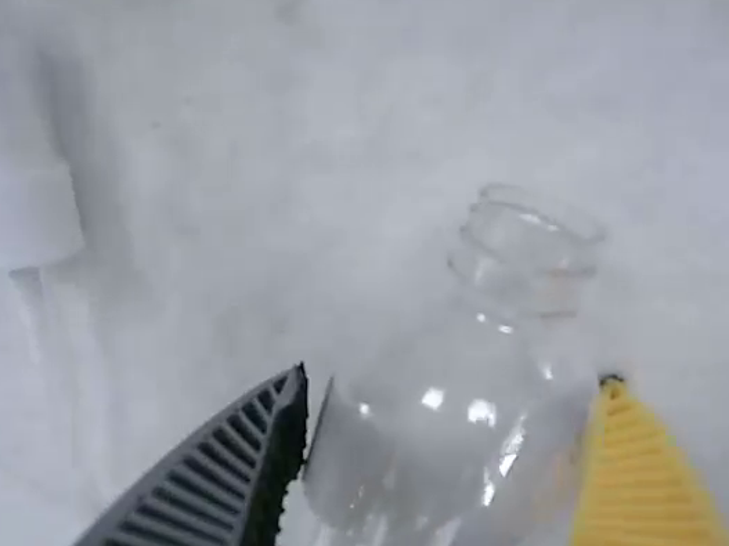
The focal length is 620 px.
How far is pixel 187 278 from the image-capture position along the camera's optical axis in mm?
132

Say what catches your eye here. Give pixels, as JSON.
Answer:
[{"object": "clear bottle", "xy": [466, 431]}]

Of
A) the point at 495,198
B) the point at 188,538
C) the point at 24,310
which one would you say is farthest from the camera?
the point at 24,310

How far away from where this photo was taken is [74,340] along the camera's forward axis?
14.7cm

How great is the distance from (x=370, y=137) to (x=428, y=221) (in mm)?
18

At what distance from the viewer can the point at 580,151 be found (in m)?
0.103

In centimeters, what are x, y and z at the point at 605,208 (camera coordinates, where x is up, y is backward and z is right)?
(1.1, -10.6, 4.0)

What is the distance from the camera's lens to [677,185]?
101 millimetres

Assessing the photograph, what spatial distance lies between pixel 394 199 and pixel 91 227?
6.6 centimetres

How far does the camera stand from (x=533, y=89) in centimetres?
10.1

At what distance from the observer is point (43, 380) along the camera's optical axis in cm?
15.5

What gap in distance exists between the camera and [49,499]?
173 millimetres

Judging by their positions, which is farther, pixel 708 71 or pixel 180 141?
pixel 180 141

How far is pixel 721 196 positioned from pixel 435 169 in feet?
0.149

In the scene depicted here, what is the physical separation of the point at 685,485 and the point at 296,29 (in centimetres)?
9.6

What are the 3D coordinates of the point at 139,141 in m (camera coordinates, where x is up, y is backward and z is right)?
(0.025, -0.122, -0.044)

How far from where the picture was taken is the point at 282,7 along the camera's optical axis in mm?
105
